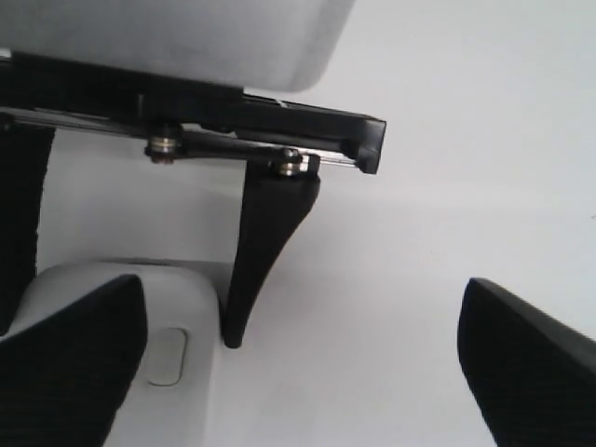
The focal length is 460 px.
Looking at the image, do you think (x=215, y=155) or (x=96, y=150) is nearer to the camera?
(x=215, y=155)

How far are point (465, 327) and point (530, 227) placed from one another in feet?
0.407

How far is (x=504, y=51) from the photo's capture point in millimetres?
271

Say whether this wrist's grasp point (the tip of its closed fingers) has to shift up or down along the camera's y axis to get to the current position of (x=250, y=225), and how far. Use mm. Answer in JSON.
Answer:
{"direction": "up", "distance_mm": 27}

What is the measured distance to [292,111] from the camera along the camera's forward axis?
0.474ft

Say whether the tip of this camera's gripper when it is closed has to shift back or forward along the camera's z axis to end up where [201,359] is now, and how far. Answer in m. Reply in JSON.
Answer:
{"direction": "forward", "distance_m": 0.038}

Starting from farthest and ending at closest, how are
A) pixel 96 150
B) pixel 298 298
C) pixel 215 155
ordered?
1. pixel 96 150
2. pixel 298 298
3. pixel 215 155

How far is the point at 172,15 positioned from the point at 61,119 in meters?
0.092

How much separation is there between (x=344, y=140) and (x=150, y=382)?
0.104 m

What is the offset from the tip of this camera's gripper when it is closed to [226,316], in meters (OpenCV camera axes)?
(-0.028, 0.008, 0.052)

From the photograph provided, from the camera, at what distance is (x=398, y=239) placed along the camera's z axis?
0.696 feet

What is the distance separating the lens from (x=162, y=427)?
14.7cm

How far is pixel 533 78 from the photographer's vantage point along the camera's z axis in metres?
0.262

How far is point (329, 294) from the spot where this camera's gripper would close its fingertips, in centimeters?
7.9

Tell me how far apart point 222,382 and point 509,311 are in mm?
119

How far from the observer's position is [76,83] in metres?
0.126

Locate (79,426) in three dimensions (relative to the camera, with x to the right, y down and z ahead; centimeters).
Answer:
(-4.2, 4.3, 8.9)

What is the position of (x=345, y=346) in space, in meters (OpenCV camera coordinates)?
(0.020, 0.059, 0.189)

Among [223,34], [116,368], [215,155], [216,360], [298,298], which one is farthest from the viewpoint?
[298,298]

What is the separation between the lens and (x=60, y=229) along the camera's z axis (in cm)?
20.2

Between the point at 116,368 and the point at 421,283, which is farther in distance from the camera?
the point at 421,283

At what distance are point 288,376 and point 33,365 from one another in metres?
0.123

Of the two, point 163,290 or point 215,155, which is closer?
point 215,155

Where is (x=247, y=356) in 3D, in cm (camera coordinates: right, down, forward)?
(-2.0, 6.1, 18.4)

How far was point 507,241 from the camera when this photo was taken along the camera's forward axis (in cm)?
21.5

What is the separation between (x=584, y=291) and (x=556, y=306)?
0.64 inches

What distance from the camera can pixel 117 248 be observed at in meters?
0.200
